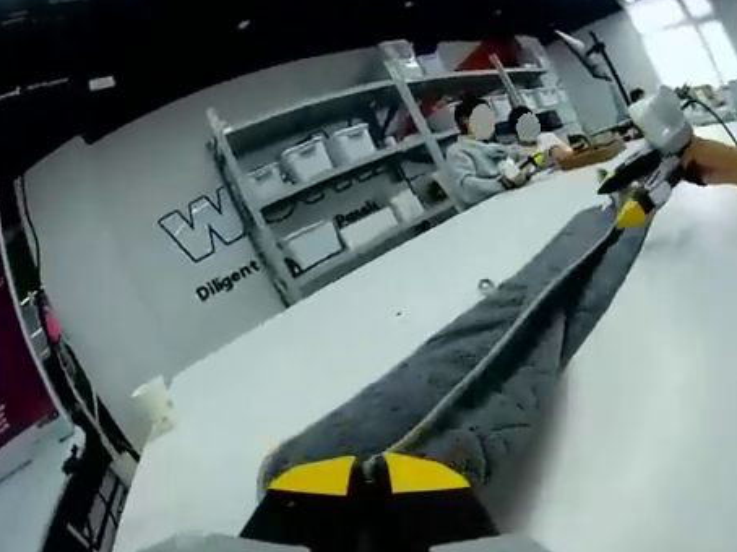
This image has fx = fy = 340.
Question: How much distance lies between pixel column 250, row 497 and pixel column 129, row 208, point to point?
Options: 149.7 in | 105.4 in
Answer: 105.4 in

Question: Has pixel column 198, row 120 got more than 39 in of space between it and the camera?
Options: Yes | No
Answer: Yes

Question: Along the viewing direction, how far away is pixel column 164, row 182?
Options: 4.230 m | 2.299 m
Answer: 2.299 m

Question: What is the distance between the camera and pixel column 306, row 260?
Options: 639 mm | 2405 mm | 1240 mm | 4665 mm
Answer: 2405 mm

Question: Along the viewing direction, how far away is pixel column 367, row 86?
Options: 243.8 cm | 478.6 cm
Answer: 243.8 cm

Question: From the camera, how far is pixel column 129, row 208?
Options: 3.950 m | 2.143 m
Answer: 2.143 m

